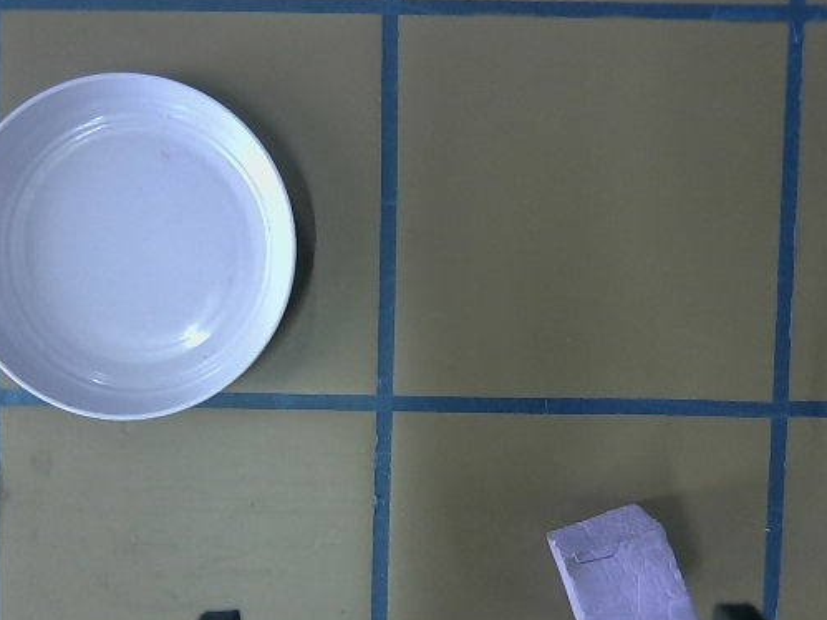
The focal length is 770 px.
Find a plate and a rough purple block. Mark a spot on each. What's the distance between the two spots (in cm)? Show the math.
Plate: pixel (126, 247), depth ≈ 46.0 cm
Rough purple block: pixel (615, 561), depth ≈ 40.9 cm
Gap in the image plane ≈ 33.0 cm
Depth gap = 46.0 - 40.9 = 5.1 cm
Straight-line distance = √(gap in the image plane² + depth gap²) = √(33.0² + 5.1²) = 33.4 cm
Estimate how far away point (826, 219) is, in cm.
46.0
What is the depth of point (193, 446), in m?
0.467
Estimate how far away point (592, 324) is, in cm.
46.3
